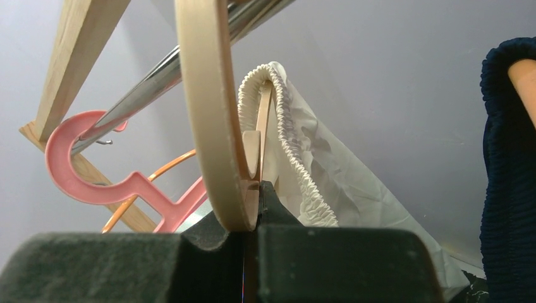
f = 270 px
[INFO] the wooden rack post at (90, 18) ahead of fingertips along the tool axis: 0.5 inches
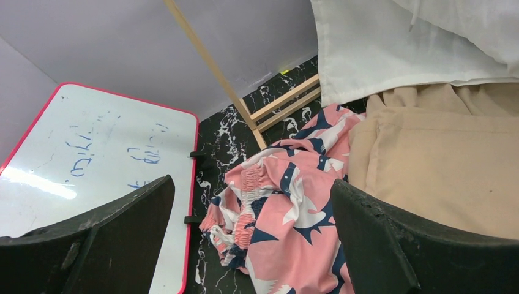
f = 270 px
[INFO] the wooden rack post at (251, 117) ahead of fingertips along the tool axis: 12.6 inches
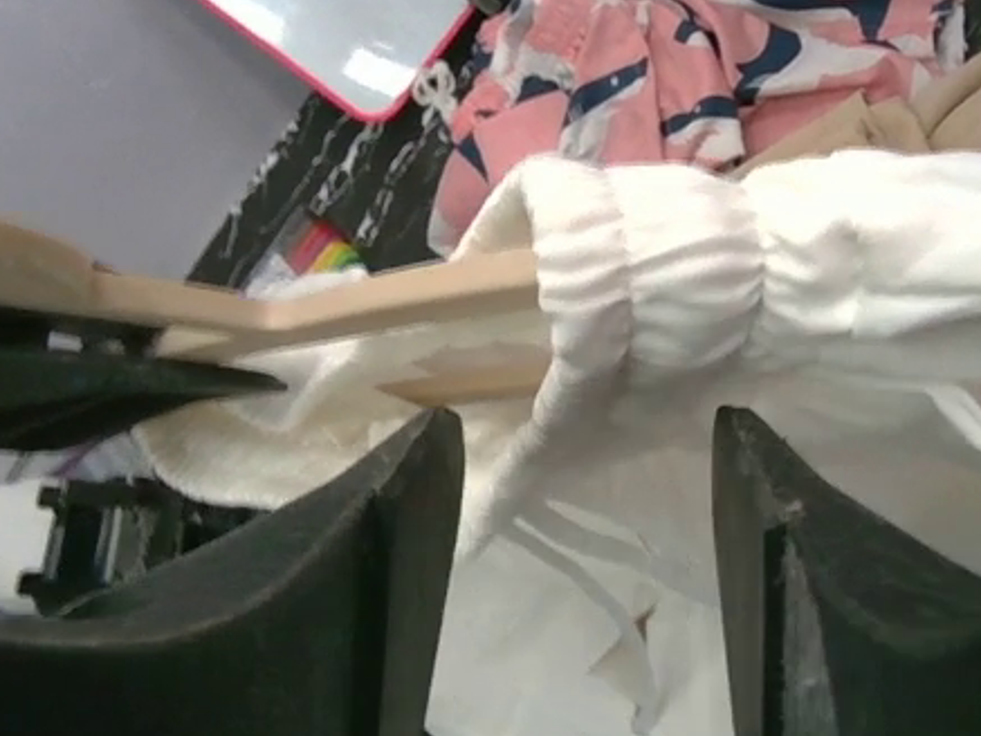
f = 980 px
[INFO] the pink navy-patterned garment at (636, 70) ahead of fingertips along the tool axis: 15.2 inches
